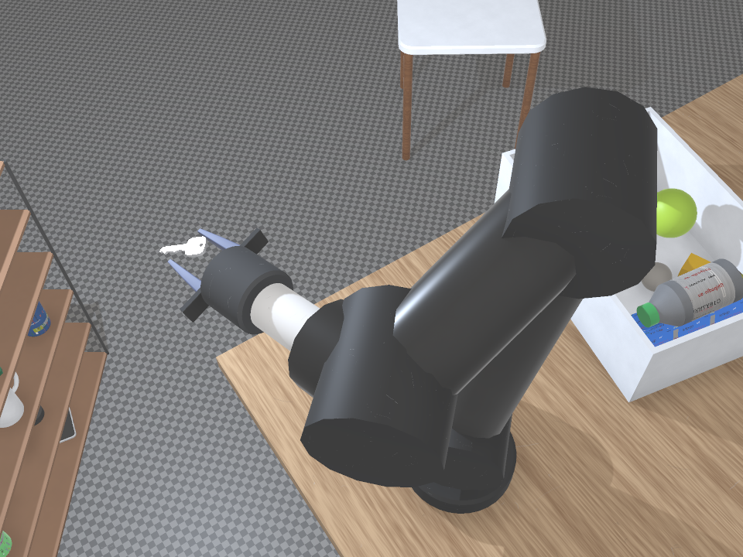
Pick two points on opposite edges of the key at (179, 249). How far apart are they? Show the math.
Actual size: about 4.8 cm
Edge pixels: (160, 252), (207, 245)
Apparent size = sqrt((207 - 160)^2 + (252 - 245)^2) = 48 px
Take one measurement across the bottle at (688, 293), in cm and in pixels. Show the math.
Actual size: about 5.8 cm
Edge pixels: (681, 276), (699, 317)
Apparent size = sqrt((699 - 681)^2 + (317 - 276)^2) = 45 px
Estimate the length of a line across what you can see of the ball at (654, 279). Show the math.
Actual size: about 4.1 cm
Edge pixels: (646, 288), (667, 267)
Apparent size = sqrt((667 - 646)^2 + (288 - 267)^2) = 30 px
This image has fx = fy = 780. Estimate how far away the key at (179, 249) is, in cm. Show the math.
Distance from the camera = focal length * actual size / apparent size = 780 * 4.8 / 48 = 78.0 cm
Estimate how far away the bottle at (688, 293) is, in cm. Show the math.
Distance from the camera = focal length * actual size / apparent size = 780 * 5.8 / 45 = 100.5 cm
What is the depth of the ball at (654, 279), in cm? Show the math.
Distance from the camera = focal length * actual size / apparent size = 780 * 4.1 / 30 = 106.6 cm
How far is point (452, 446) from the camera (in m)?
0.826
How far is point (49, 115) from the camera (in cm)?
282.9
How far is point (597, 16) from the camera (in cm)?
314.1
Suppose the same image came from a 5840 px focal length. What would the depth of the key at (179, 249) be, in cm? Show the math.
Distance from the camera = focal length * actual size / apparent size = 5840 * 4.8 / 48 = 584.0 cm
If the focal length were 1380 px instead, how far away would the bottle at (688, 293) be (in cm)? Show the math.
Distance from the camera = focal length * actual size / apparent size = 1380 * 5.8 / 45 = 177.9 cm
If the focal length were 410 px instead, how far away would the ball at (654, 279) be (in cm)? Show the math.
Distance from the camera = focal length * actual size / apparent size = 410 * 4.1 / 30 = 56.0 cm
